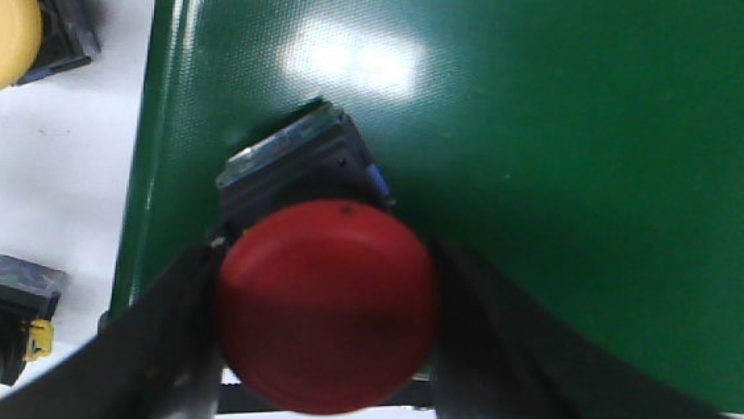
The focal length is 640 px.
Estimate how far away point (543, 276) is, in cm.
20.0
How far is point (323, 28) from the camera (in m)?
0.18
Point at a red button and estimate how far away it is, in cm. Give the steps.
Pixel: (327, 287)
Edges: (216, 307), (436, 307)
Size in pixels = 436 - 216 = 220 px
Physical size: about 3.9 cm
Distance = focal length * physical size / size in pixels = 640 * 3.9 / 220 = 11.3 cm
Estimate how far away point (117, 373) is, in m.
0.07
